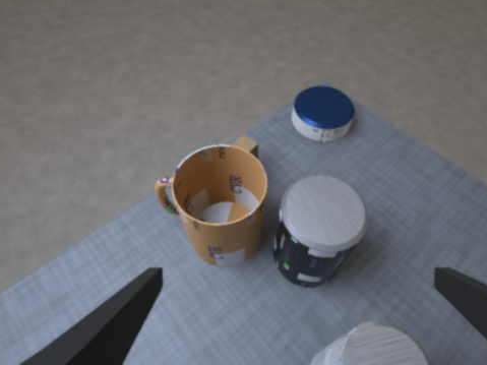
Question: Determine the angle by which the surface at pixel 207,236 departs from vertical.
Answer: 1°

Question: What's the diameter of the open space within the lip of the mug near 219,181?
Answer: 0.082 m

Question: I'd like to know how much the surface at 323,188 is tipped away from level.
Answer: 0°

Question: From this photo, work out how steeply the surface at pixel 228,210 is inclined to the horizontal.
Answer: 0°

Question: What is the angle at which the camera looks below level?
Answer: 57°

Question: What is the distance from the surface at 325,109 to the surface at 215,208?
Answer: 0.204 m

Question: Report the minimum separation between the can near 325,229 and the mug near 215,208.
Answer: 0.015 m

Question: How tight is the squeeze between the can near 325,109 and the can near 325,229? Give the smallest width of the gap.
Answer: 0.128 m

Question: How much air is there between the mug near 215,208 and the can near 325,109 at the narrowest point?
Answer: 0.137 m

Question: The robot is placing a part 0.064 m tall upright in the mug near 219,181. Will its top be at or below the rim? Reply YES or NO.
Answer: YES

